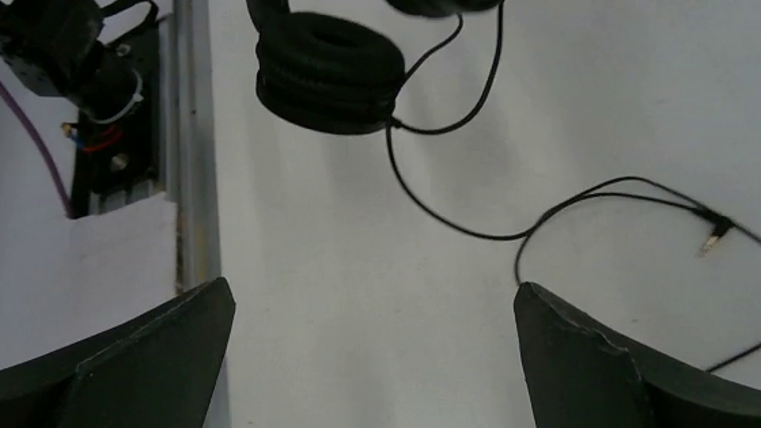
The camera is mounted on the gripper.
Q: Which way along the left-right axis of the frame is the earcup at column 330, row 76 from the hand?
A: left
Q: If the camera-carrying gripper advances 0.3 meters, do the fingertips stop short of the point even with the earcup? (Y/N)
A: N
